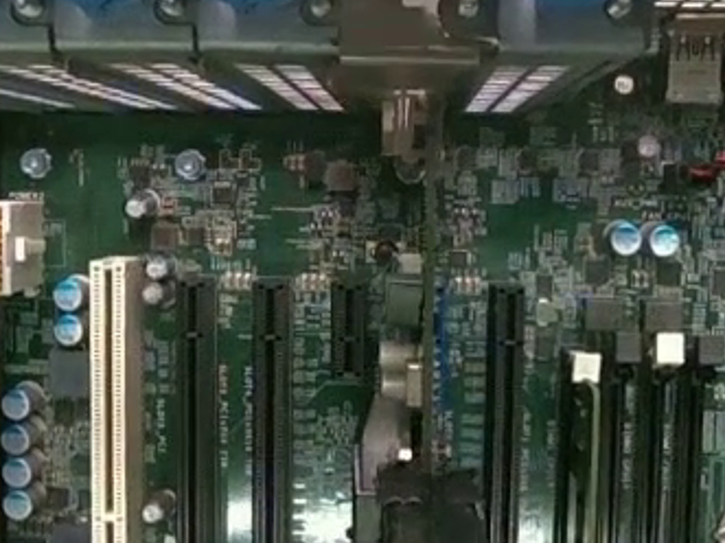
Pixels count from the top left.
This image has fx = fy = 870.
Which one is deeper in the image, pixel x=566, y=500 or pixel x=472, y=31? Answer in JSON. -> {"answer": "pixel x=566, y=500"}
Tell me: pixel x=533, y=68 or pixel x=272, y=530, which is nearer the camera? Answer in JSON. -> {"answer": "pixel x=533, y=68"}
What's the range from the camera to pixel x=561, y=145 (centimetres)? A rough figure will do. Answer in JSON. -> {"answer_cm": 22}
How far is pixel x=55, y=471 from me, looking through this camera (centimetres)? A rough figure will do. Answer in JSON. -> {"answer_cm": 24}
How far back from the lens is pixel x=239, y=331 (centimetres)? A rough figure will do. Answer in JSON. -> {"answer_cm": 23}
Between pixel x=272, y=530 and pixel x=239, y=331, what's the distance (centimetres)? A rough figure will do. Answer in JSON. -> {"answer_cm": 5}
